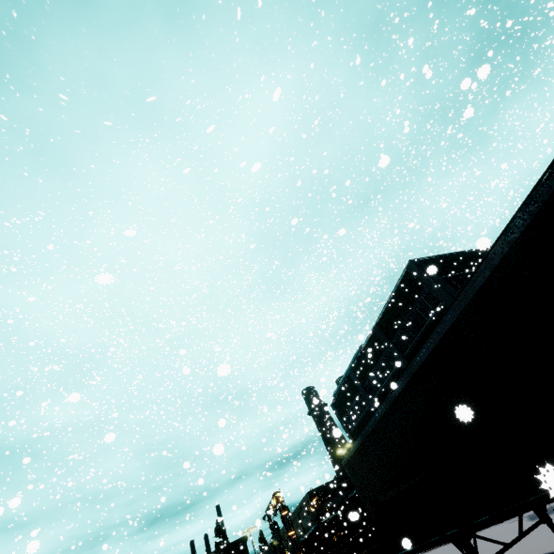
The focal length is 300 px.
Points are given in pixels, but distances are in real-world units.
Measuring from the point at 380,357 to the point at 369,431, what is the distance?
2381 centimetres

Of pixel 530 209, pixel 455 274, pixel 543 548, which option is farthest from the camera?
pixel 455 274

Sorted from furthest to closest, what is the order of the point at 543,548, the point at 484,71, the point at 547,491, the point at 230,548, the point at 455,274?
1. the point at 230,548
2. the point at 455,274
3. the point at 543,548
4. the point at 547,491
5. the point at 484,71

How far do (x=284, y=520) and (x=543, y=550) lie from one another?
3296 centimetres

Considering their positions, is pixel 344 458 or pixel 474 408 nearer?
pixel 474 408

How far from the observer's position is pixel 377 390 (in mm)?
32188

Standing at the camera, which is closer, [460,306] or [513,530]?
[460,306]

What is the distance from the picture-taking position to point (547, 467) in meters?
1.75

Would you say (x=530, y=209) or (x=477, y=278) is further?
(x=477, y=278)

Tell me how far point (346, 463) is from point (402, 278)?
19.6 metres

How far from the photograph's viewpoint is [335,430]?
283cm

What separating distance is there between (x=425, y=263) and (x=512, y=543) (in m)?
21.8

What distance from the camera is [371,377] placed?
108 ft

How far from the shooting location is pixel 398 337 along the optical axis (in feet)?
93.2

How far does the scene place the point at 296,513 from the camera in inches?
2356

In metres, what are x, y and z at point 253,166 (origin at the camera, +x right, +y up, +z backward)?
(-0.25, 1.17, -3.18)

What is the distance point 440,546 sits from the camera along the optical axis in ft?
47.2

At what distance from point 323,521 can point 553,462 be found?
58531 mm

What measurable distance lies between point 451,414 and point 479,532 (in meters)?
10.9

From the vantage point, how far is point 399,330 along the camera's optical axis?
2800 cm

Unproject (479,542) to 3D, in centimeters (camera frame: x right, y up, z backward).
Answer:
(746, -983, -1129)

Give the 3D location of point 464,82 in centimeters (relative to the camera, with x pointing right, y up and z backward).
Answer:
(275, 287, -448)

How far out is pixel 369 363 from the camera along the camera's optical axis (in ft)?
107
